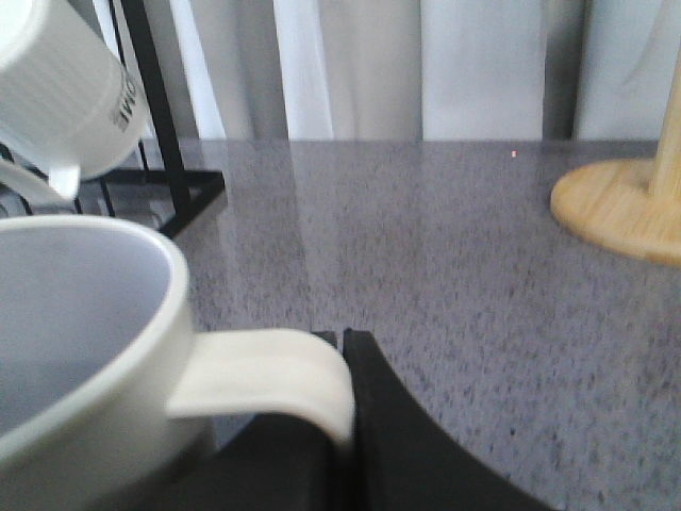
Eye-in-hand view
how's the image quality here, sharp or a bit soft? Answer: a bit soft and grainy
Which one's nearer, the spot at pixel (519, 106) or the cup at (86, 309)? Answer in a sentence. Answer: The closer one is the cup at (86, 309).
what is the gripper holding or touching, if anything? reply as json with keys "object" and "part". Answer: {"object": "white mug", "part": "handle"}
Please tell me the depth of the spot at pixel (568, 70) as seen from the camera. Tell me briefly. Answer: 0.460 metres, roughly.
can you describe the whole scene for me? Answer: a dark gripper is at the handle of a white mug over a dark speckled countertop. another white mug with lettering hangs near a black metal rack on the left, and a round light wooden base with a post stands on the right. pale vertical folds or panels run along the back.
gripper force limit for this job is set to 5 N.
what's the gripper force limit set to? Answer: the gripper force limit is 5 N.
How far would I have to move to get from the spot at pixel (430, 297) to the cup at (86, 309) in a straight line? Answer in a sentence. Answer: That's roughly 0.193 metres.
